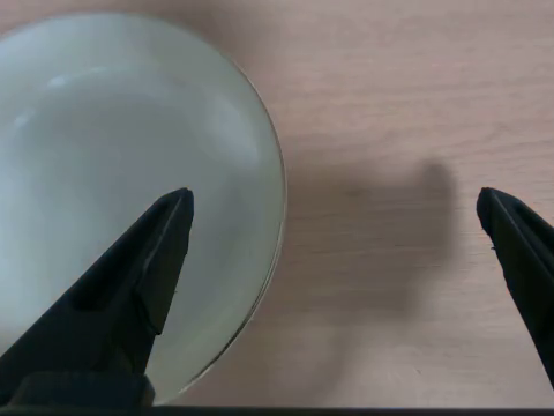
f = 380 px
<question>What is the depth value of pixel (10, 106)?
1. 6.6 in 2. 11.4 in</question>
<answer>1. 6.6 in</answer>
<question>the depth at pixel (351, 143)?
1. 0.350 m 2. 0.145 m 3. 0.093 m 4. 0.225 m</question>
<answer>2. 0.145 m</answer>
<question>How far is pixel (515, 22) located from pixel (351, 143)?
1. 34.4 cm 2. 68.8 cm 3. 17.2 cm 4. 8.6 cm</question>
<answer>4. 8.6 cm</answer>
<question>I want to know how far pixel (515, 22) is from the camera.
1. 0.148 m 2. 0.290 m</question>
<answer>1. 0.148 m</answer>
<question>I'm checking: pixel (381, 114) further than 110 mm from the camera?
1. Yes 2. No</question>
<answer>1. Yes</answer>
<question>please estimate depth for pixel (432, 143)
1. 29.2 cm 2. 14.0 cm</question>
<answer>2. 14.0 cm</answer>
